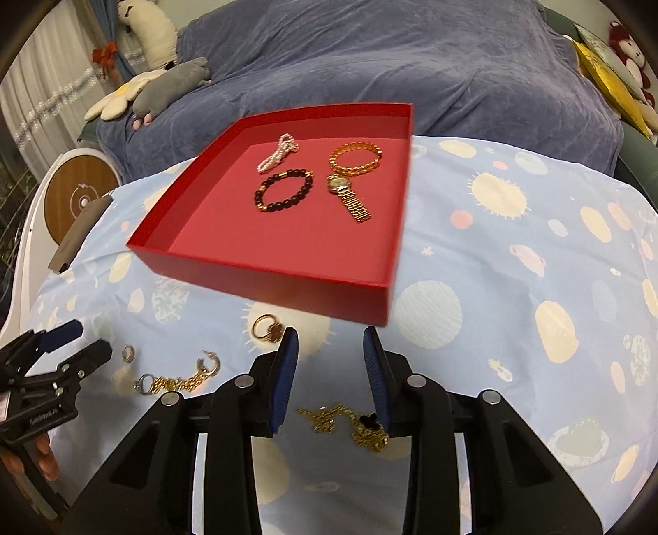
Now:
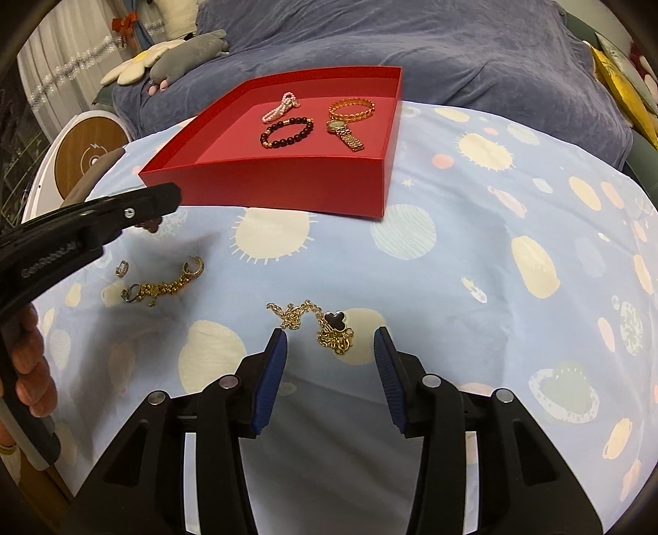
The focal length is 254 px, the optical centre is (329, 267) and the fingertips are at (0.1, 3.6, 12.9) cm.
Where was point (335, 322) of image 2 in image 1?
[369, 423]
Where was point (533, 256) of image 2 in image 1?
[555, 322]
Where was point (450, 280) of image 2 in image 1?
[477, 364]
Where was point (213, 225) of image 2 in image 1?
[220, 313]
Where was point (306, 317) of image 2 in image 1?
[340, 420]
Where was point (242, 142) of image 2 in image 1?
[237, 200]
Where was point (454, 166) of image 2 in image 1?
[474, 224]
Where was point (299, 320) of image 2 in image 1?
[333, 424]
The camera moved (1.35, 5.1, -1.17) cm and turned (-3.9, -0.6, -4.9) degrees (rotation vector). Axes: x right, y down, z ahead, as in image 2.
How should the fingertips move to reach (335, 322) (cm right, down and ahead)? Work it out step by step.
Same point in image 1: (369, 423)
Lens distortion: too large to triangulate
Depth ≈ 14.0 cm
Right of the camera = (x - centre x) * depth / focal length = (335 - 329) * 14.0 / 254 = 0.3 cm
Down from the camera = (y - centre y) * depth / focal length = (322 - 267) * 14.0 / 254 = 3.0 cm
Offset = (right, down, depth) - fingertips = (0.3, 3.0, 14.0) - (0.1, 3.6, 12.9) = (0.2, -0.6, 1.1) cm
Between the fingers? maybe
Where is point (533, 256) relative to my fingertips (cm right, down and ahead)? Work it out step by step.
Same point in image 1: (555, 322)
Lens distortion: too large to triangulate
Depth ≈ 13.8 cm
Right of the camera ≈ 14.6 cm
Down from the camera ≈ -0.8 cm
Offset = (right, down, depth) - fingertips = (14.6, -0.8, 13.8) - (0.1, 3.6, 12.9) = (14.5, -4.4, 0.9) cm
Between the fingers? no
